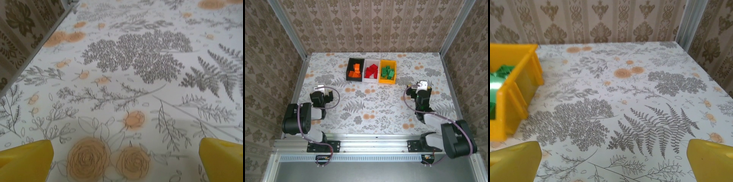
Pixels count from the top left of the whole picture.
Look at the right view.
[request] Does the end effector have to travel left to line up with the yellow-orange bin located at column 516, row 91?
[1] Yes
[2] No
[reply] 1
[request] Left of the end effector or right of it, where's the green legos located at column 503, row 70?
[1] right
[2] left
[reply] 2
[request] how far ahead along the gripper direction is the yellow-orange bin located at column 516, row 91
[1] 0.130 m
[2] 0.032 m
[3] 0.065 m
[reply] 1
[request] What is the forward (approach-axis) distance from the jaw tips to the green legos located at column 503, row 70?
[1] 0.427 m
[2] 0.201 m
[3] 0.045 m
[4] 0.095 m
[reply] 2
